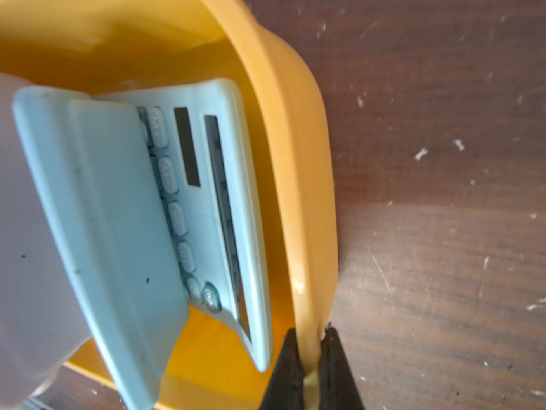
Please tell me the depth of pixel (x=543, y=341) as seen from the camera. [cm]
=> Approx. 10.1 centimetres
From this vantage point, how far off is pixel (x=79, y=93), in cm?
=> Approx. 9.3 centimetres
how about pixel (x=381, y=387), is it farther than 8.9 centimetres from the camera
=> Yep
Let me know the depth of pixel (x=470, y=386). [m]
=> Approx. 0.125 metres
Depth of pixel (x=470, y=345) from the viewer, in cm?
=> Approx. 11.8 centimetres
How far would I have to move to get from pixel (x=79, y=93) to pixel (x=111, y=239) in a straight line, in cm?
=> Approx. 4.6 centimetres
